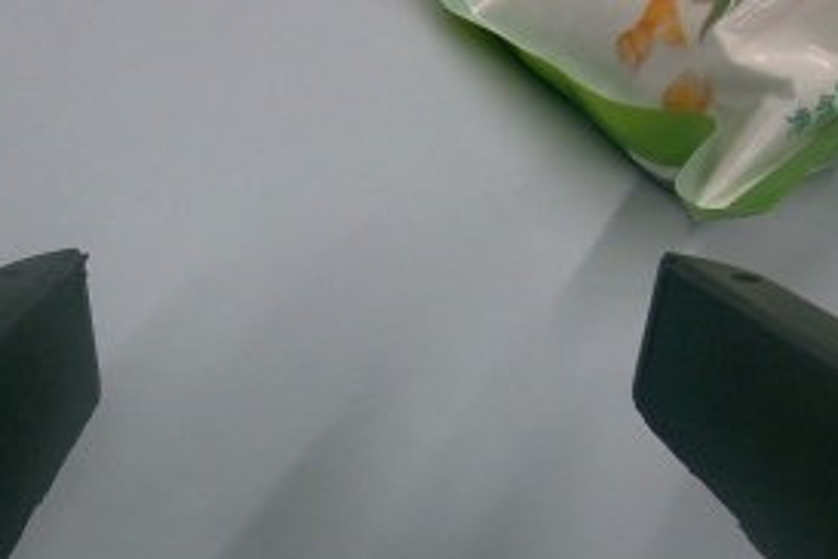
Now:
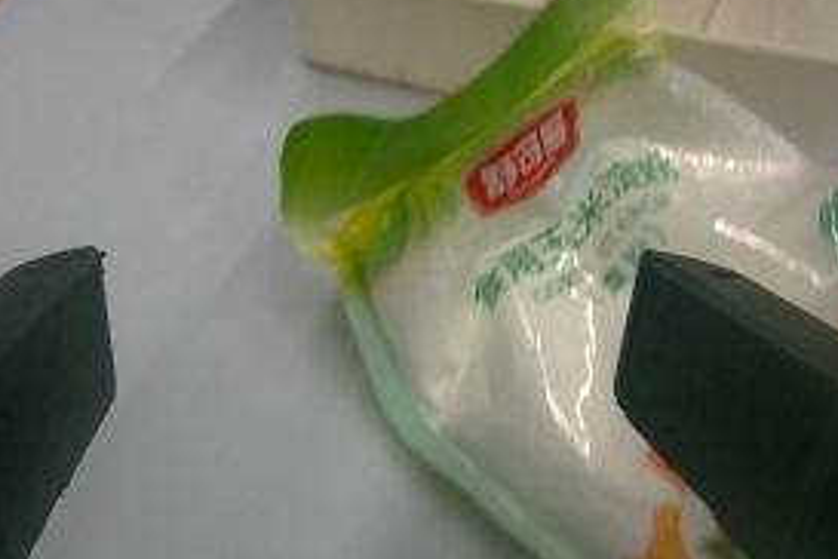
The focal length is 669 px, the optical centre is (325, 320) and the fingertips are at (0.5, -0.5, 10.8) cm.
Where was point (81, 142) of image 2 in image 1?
out of view
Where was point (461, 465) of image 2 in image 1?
[496, 30]
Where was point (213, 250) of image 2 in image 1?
out of view
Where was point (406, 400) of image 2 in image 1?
out of view
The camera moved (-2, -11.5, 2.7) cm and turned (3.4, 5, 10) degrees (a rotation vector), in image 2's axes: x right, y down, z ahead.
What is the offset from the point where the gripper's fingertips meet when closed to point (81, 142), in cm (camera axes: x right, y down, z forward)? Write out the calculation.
Match in image 1: out of view, so can't triangulate
Estimated depth ≈ 28.2 cm
Right of the camera = (x - centre x) · depth / focal length = (81 - 325) · 28.2 / 669 = -10.3 cm
Down from the camera = (y - centre y) · depth / focal length = (142 - 320) · 28.2 / 669 = -7.5 cm
Offset = (right, down, depth) - fingertips = (-10.3, -7.5, 28.2) - (0.5, -0.5, 10.8) = (-10.8, -7.0, 17.4) cm
Between the fingers? no
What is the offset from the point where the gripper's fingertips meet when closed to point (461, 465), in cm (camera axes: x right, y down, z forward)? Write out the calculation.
Match in image 1: (496, 30)
Lens distortion: small
Without the rotation = (496, 30) rotated by (-3.4, -5, -10) degrees = (385, 61)
Shift in y = 61 - 465 = -404 px
Pixels from centre = 61 - 320 = -259 px
Depth = (focal length · move down - pixels from centre · move ahead) / shift = (669 · (-11.5) - (-259) · 2.7) / (-404) = (-7693.5 - (-699.3)) / (-404) = -6994.2 / (-404) = 17.3 cm
Right of the camera = (x - centre x) · depth / focal length = (461 - 325) · 17.3 / 669 = 3.5 cm
Down from the camera = (y - centre y) · depth / focal length = (465 - 320) · 17.3 / 669 = 3.7 cm
Offset = (right, down, depth) - fingertips = (3.5, 3.7, 17.3) - (0.5, -0.5, 10.8) = (3.0, 4.2, 6.5) cm
Between the fingers? no
